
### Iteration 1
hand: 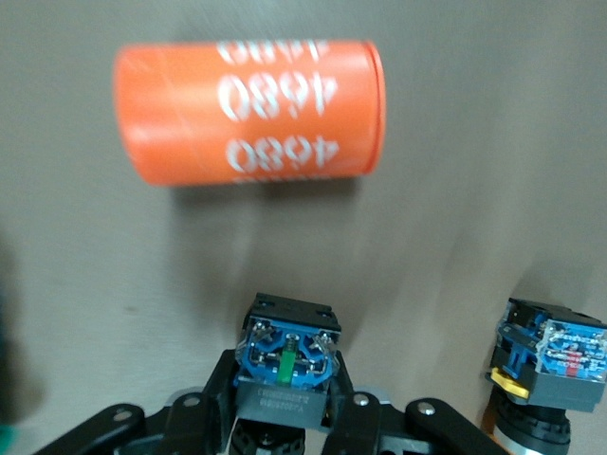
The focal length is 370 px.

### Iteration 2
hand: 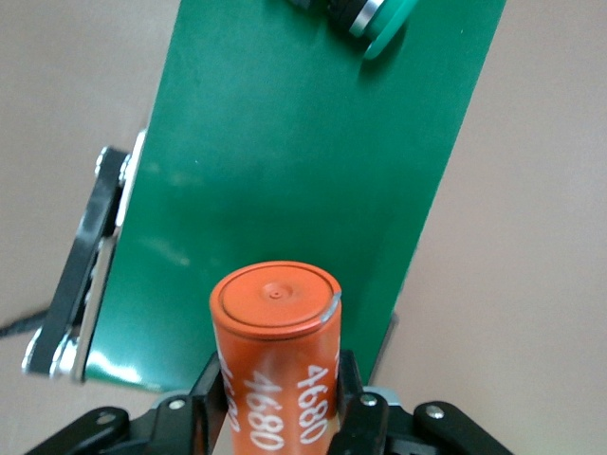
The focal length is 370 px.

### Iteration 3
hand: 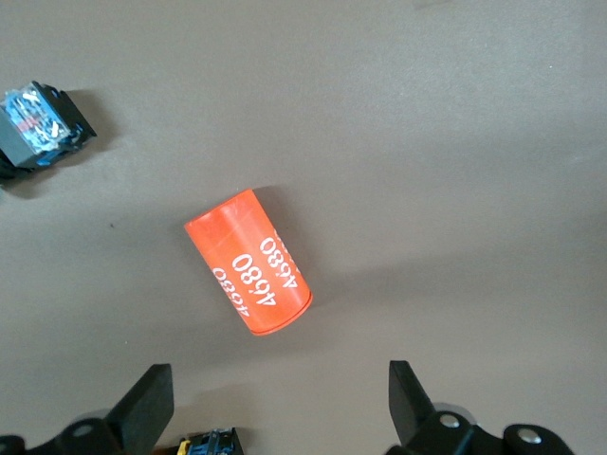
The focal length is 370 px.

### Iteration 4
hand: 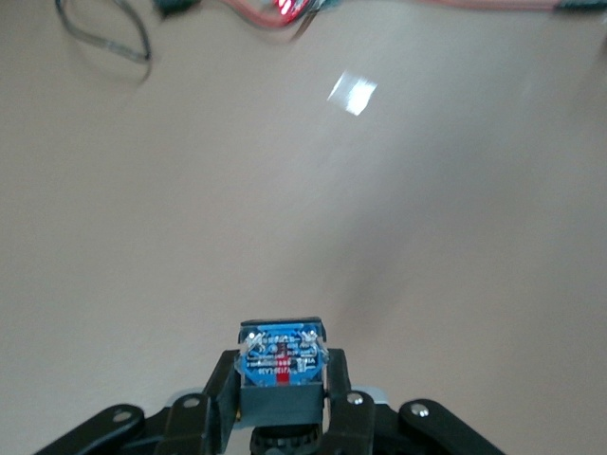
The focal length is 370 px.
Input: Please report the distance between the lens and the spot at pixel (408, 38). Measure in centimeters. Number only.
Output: 31.2
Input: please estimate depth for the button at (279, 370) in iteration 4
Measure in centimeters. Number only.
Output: 14.0
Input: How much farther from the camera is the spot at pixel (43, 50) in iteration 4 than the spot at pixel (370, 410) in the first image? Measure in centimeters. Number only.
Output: 18.0
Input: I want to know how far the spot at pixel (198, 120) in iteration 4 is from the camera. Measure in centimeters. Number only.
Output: 29.1
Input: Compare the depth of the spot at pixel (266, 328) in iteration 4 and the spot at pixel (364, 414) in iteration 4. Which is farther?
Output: spot at pixel (266, 328) in iteration 4
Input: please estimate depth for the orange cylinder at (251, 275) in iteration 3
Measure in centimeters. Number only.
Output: 21.2
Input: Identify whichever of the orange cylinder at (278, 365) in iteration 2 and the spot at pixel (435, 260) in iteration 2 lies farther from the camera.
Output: spot at pixel (435, 260) in iteration 2
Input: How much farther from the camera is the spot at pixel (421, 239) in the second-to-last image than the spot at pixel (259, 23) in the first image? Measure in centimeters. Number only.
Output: 10.4
